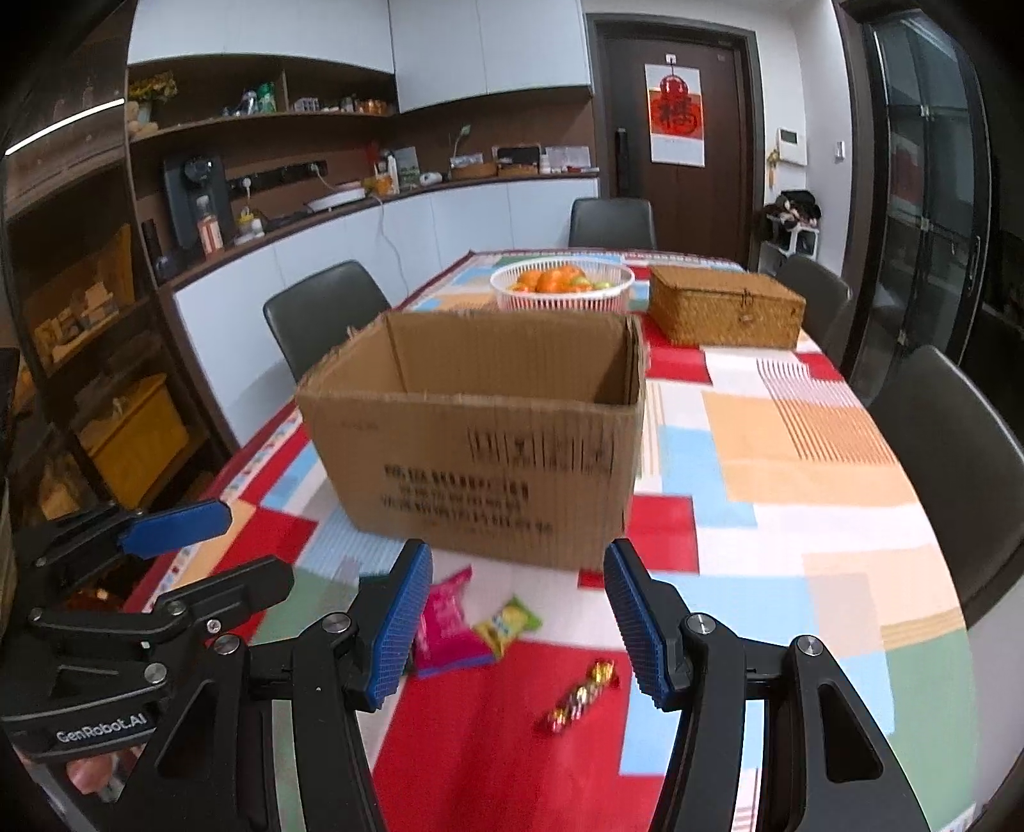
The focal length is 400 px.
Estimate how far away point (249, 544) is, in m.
0.330
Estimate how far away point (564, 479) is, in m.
0.226
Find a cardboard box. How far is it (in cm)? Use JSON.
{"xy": [481, 431], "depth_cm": 21.9}
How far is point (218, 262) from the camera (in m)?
0.755
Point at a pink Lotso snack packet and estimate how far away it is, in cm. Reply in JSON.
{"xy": [446, 645], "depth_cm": 23.1}
